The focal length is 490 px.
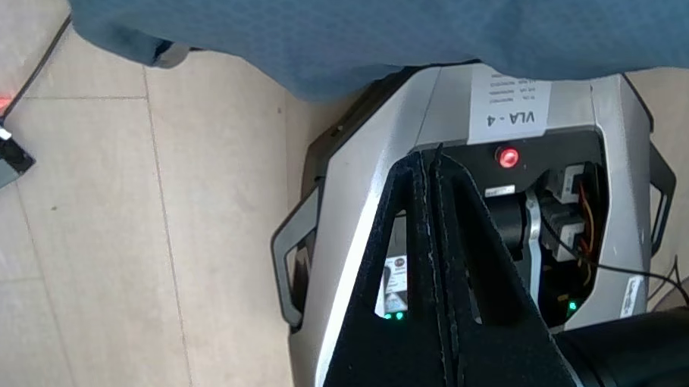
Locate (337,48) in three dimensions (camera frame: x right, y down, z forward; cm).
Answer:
(-0.3, -6.9, 23.3)

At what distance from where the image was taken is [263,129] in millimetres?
784

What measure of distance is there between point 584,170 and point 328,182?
1.289ft

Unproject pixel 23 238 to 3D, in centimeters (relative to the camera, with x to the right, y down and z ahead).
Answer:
(-50.2, 7.1, 81.0)

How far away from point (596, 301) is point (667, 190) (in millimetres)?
198

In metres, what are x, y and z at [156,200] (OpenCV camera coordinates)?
(-0.298, 0.010, 0.812)

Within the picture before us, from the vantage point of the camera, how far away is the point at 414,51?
0.23 metres

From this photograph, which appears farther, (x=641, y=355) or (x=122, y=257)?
(x=122, y=257)

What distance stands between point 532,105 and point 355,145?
214 millimetres

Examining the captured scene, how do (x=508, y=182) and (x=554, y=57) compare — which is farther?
(x=508, y=182)

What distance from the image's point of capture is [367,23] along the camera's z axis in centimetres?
21.1

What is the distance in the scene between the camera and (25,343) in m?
0.90

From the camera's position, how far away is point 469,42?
22.5cm

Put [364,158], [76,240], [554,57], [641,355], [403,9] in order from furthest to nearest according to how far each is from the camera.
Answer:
[76,240] → [364,158] → [641,355] → [554,57] → [403,9]

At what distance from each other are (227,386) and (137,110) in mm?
579

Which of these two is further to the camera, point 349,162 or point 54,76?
point 54,76

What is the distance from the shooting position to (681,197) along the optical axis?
99.6 cm

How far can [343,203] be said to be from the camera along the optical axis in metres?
0.59

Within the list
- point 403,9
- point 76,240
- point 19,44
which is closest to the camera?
point 403,9

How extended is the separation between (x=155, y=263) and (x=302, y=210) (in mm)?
381

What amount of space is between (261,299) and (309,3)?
79.0 centimetres

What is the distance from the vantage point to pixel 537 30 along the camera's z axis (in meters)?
0.23

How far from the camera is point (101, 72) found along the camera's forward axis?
2.343 feet
